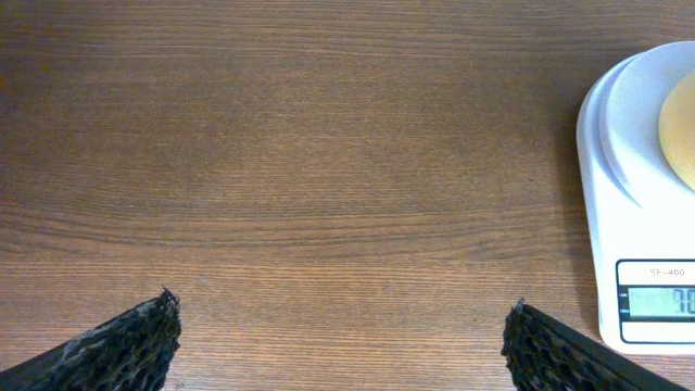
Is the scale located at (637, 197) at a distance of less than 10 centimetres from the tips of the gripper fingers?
No
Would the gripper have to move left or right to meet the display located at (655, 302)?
Right
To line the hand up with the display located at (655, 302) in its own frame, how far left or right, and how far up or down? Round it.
Right 21 centimetres, then down 10 centimetres
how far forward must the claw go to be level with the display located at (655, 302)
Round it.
11 centimetres
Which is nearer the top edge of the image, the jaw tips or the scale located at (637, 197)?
The scale located at (637, 197)
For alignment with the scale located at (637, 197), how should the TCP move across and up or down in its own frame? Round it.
Right 20 centimetres, then down 3 centimetres
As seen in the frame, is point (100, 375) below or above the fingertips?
Below
